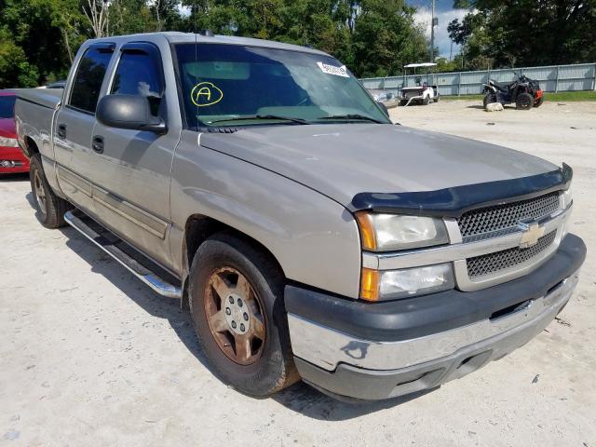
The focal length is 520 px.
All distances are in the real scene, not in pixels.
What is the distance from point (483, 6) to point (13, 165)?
44.5 metres

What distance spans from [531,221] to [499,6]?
47.0 m

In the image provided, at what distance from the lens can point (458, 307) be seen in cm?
210

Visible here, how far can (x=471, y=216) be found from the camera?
2.19 meters

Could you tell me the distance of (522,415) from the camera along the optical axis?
261cm

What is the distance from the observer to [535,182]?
2453 mm

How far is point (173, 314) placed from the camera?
12.3 feet

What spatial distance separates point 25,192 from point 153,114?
567 centimetres

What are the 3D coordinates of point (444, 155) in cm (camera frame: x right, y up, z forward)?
(75, 34, 262)

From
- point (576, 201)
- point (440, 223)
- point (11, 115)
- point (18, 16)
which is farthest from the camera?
point (18, 16)

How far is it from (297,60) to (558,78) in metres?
31.4

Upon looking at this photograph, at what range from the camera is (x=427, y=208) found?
203 centimetres

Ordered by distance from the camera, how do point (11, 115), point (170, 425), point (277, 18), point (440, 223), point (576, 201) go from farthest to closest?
1. point (277, 18)
2. point (11, 115)
3. point (576, 201)
4. point (170, 425)
5. point (440, 223)

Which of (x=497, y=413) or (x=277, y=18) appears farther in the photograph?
(x=277, y=18)

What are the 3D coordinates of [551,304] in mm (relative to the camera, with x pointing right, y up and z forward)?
(1261, -405, 2561)

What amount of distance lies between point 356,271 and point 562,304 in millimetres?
1324

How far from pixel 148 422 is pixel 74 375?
0.67 m

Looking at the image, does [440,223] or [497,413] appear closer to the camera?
[440,223]

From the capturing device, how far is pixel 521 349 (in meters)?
3.22

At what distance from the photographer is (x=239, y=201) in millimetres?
2459

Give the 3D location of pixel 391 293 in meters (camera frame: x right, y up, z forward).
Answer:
(0.37, -0.28, 2.06)

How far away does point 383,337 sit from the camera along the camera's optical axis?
1.99 m

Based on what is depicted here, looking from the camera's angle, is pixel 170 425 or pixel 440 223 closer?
pixel 440 223
